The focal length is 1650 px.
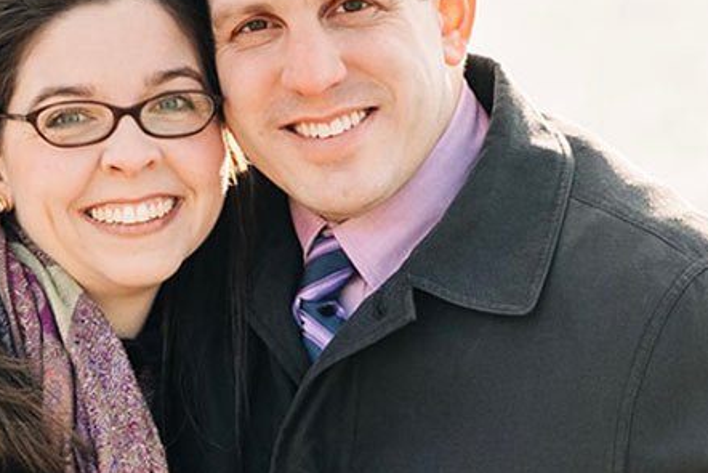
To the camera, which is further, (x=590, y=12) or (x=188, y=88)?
(x=590, y=12)

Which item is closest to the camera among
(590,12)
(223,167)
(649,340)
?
(649,340)

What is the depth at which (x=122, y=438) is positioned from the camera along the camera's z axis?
325 cm

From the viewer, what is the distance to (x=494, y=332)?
3011 mm

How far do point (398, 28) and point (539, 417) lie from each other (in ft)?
2.74

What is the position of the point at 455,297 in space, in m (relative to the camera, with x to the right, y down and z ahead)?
(0.19, 0.11, 3.02)

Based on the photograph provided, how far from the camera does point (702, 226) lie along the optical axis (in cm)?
301

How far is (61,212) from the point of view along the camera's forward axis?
10.8ft

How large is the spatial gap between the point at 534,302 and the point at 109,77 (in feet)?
3.10

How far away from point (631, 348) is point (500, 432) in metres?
0.28

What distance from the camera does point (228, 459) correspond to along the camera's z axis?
335 centimetres

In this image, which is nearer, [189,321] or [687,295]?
[687,295]

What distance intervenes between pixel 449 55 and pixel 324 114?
13.2 inches

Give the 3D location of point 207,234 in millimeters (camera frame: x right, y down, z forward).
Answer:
(-306, -3, 3445)

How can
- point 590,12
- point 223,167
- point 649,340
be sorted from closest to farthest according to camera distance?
point 649,340
point 223,167
point 590,12

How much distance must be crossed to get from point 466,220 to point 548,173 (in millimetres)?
178

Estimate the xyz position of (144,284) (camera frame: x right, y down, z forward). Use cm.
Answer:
(-42, 10, 335)

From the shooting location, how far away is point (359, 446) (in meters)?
3.12

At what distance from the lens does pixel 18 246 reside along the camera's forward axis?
11.0 feet

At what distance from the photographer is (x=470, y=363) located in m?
3.02

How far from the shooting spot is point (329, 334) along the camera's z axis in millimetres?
3257

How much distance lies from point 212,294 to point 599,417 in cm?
100
